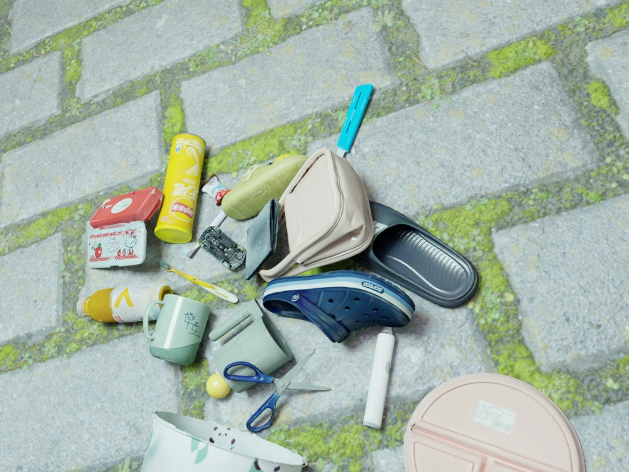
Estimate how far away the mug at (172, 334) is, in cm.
102.9
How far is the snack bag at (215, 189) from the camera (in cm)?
116.0
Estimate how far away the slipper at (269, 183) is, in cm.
109.7
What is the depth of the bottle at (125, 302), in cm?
111.5
